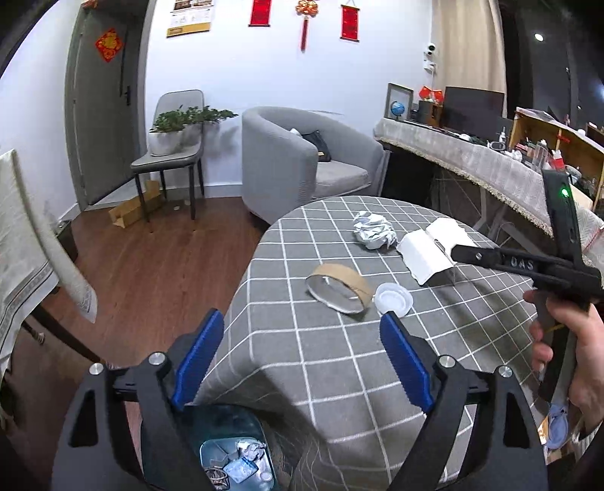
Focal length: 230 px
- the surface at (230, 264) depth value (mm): 1039
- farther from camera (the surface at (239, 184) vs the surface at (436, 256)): surface at (239, 184)
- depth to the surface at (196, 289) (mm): 890
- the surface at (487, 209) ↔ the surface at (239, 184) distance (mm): 1635
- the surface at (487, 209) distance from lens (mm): 947
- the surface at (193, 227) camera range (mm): 1274
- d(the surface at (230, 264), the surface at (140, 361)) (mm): 595
